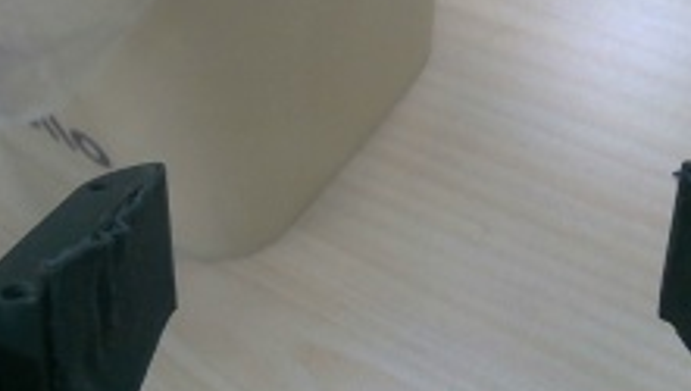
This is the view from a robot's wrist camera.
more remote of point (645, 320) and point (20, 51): Point (645, 320)
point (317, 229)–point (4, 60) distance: 4.4 in
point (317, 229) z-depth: 9.1 in
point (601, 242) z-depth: 8.7 in
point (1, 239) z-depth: 9.4 in
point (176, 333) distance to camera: 8.4 in
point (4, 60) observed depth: 6.0 in
